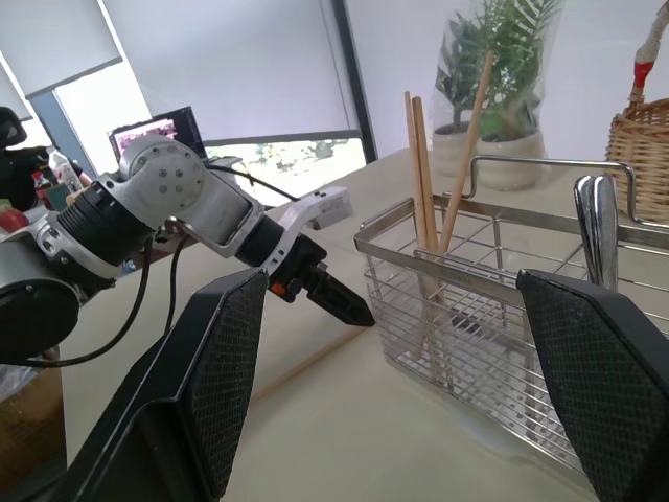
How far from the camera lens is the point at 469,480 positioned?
0.859 feet

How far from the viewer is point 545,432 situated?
0.810 ft

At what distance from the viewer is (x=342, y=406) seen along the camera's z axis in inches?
13.45

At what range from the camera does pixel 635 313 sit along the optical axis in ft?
0.228

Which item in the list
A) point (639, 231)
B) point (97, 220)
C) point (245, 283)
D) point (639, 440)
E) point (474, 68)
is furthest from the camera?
point (474, 68)

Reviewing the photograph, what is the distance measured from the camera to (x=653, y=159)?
0.423 m

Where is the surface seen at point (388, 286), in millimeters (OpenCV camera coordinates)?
(44, 26, 308)

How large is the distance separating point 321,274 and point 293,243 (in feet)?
0.130

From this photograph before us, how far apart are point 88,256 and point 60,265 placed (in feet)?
0.064

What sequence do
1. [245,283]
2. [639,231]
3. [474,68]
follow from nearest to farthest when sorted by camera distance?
[245,283], [639,231], [474,68]

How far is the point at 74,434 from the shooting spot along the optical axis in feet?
1.260

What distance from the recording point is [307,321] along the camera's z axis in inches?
17.53

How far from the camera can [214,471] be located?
6.5 centimetres

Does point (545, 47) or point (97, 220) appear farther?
point (545, 47)

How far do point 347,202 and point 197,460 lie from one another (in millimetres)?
337

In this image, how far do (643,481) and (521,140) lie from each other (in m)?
0.622

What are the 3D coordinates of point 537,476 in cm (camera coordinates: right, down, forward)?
(12.9, 14.0, 25.3)

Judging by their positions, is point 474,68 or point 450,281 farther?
point 474,68

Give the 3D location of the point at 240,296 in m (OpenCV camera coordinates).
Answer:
(-0.017, 0.009, 0.081)

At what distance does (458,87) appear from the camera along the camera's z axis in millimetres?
651

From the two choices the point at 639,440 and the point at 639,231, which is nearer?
the point at 639,440

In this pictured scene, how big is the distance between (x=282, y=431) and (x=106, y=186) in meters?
0.233

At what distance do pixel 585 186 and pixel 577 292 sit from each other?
0.617 feet
